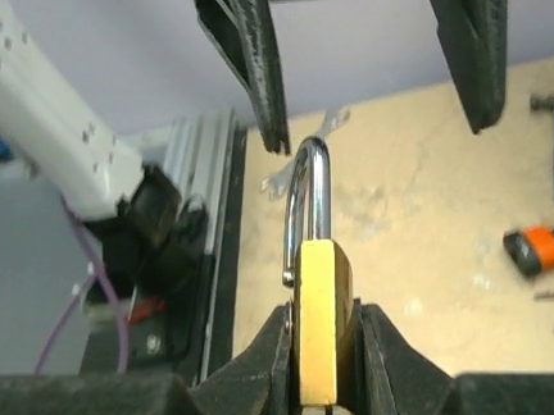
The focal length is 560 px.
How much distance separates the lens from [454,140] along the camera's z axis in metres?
0.654

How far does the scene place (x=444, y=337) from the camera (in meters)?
0.491

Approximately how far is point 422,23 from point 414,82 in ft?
0.295

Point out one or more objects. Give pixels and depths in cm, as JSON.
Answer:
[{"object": "brass padlock", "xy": [323, 283], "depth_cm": 10.8}]

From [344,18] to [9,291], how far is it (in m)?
0.531

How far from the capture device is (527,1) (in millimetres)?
675

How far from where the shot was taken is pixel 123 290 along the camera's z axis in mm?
618

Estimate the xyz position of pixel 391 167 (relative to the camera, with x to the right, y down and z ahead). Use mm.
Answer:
(139, -49, 657)

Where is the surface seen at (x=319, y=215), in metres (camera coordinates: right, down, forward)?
(0.010, 0.002, 0.122)

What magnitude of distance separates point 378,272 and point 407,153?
0.175 m

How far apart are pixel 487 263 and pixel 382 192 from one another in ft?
0.506

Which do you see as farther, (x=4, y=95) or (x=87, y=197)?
(x=87, y=197)

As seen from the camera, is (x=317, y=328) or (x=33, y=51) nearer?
(x=317, y=328)

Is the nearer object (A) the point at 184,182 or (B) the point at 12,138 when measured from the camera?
(B) the point at 12,138

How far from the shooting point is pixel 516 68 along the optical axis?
70.8 cm

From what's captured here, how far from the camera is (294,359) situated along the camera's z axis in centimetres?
10.3

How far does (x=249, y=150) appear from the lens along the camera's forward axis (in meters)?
0.768

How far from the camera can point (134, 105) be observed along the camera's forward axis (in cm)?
83.2
